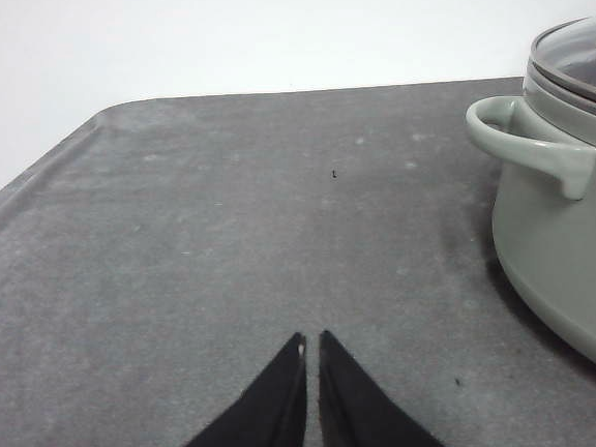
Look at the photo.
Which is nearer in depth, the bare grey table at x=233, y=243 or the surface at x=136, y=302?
the surface at x=136, y=302

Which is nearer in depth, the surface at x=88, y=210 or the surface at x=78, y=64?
the surface at x=88, y=210

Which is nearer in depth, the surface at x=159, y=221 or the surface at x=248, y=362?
the surface at x=248, y=362

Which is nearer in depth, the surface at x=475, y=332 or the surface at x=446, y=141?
the surface at x=475, y=332

